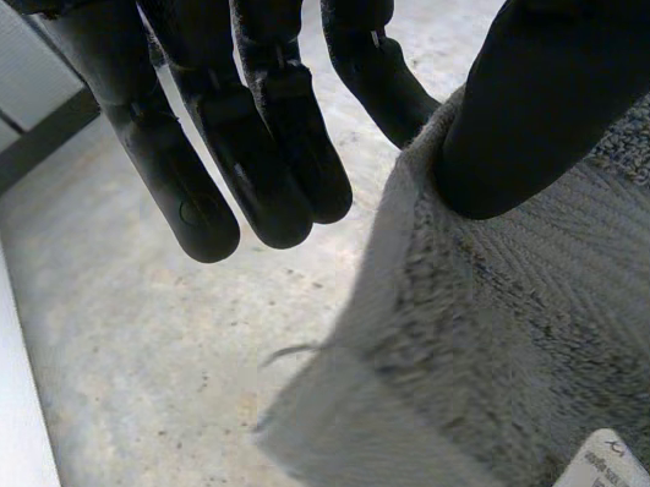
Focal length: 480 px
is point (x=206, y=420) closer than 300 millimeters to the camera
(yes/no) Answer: No.
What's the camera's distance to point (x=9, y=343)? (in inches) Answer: 31.3 inches.
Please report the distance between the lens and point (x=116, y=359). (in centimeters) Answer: 72.8 centimeters.
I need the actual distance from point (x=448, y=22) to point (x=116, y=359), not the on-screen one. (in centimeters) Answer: 83.3 centimeters.
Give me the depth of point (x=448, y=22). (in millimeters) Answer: 914 millimeters.
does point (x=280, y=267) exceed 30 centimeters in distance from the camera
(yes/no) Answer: Yes.
